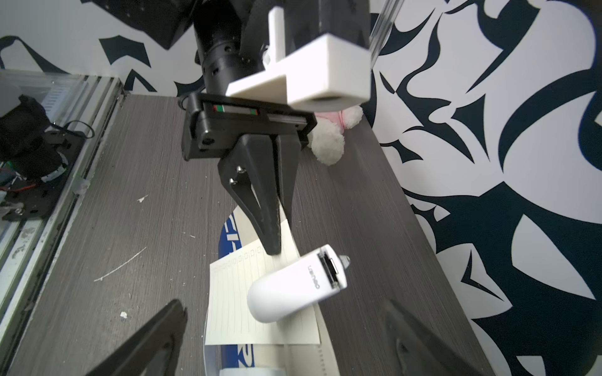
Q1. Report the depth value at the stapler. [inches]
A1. About 4.2 inches.

